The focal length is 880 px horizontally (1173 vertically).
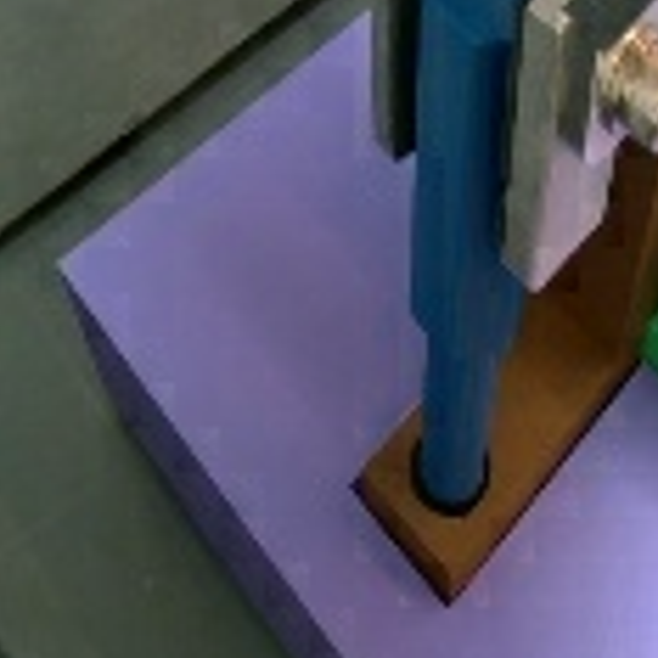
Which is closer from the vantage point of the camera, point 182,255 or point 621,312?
point 621,312

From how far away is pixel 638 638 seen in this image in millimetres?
192

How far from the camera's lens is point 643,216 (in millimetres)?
181

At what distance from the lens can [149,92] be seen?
1.165ft

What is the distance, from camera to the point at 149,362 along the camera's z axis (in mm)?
239

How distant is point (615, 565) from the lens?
200 mm

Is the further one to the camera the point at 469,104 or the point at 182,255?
the point at 182,255

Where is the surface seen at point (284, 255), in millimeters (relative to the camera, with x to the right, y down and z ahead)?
(-12, -15, 252)

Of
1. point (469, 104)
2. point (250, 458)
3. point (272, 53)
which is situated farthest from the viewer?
point (272, 53)

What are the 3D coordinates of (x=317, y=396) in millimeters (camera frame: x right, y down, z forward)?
(-2, 13, 230)

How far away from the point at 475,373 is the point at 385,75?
0.05 m

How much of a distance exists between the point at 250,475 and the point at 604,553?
0.09 m

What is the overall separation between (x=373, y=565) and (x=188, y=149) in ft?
0.61

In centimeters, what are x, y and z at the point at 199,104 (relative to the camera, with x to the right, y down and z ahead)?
(-5.1, -6.8, 36.5)

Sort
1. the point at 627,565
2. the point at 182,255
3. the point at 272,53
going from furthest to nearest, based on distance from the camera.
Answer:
1. the point at 272,53
2. the point at 182,255
3. the point at 627,565

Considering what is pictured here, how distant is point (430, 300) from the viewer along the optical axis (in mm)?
167

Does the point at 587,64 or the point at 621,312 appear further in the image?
the point at 621,312

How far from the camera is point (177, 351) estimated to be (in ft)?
0.79

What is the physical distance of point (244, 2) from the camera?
0.37 metres

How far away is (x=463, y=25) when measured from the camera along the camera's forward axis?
128 mm

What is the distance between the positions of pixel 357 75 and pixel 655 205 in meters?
0.13

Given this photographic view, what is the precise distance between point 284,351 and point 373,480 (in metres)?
0.04

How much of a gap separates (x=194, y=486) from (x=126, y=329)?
1.46 inches
